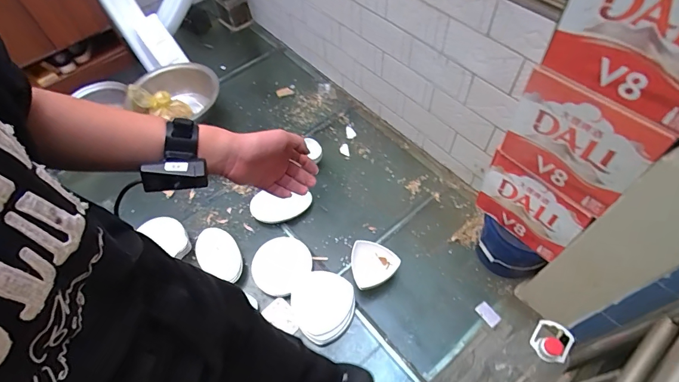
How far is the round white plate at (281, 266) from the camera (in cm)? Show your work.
Opposite edges: (251, 266), (312, 266)
Actual size ≈ 24.2 cm
Size in pixels = 312 − 251 = 61 px
Focal length ≈ 380 px
Distance from the camera = focal length × actual size ÷ size in pixels = 380 × 24.2 ÷ 61 = 150.8 cm
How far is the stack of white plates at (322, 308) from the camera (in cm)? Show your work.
Opposite edges: (322, 270), (322, 346)
Actual size ≈ 27.8 cm
Size in pixels = 346 − 270 = 76 px
Distance from the camera = focal length × actual size ÷ size in pixels = 380 × 27.8 ÷ 76 = 139.0 cm
